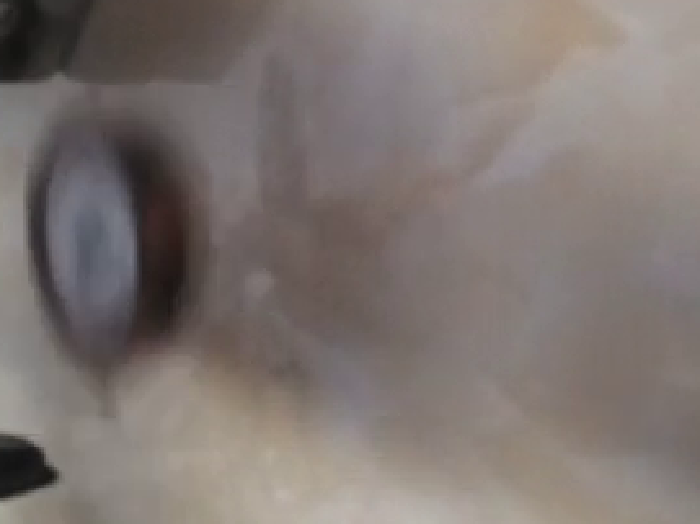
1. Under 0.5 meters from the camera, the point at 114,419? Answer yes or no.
yes
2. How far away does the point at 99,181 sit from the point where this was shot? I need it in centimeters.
Close to 20.6 centimeters.
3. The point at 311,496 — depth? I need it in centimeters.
17.5 centimeters, roughly.
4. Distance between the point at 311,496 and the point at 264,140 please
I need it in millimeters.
Just about 48 millimeters.
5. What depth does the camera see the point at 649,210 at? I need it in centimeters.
Roughly 13.2 centimeters.
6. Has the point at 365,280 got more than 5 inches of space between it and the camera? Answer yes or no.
yes
